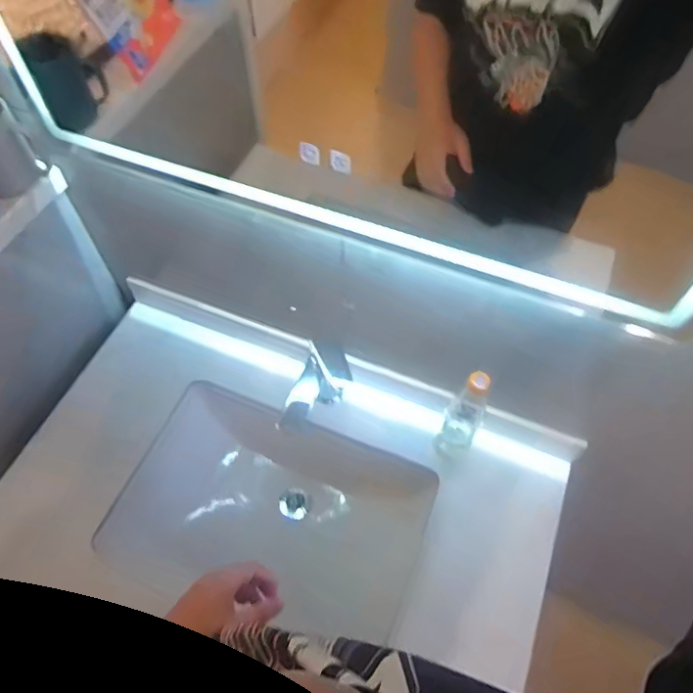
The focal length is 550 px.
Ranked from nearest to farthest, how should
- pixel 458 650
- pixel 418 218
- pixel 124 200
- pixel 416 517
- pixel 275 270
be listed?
pixel 458 650, pixel 416 517, pixel 124 200, pixel 275 270, pixel 418 218

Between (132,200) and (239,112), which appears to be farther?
(239,112)

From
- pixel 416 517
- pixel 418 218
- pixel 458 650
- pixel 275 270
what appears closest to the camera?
pixel 458 650

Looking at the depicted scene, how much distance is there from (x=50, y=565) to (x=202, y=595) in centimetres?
33.0

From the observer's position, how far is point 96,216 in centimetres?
89.8

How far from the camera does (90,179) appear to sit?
0.87 m

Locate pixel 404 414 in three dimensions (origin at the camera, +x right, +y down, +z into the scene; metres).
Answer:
(0.093, 0.108, 0.876)

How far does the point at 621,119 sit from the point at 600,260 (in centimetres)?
25.6

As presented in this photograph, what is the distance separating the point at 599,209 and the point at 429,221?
1.115 ft

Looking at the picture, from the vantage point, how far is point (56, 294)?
2.919 feet

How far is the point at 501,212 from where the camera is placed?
1092 mm

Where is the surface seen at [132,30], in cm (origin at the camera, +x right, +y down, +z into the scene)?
(-32.7, -48.2, 84.1)

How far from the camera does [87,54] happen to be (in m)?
0.87

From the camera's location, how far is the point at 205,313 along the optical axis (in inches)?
41.46

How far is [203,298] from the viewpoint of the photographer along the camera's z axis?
1.07 m

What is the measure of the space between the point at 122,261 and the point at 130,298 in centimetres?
6.9

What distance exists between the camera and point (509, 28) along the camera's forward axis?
2.547 feet

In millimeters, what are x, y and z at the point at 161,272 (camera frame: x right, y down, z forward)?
(-343, -137, 1020)

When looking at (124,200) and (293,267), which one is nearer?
(124,200)

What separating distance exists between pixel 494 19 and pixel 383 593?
0.82 meters

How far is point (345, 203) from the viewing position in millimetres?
1222

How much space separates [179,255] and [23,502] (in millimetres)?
489

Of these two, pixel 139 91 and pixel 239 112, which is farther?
pixel 239 112
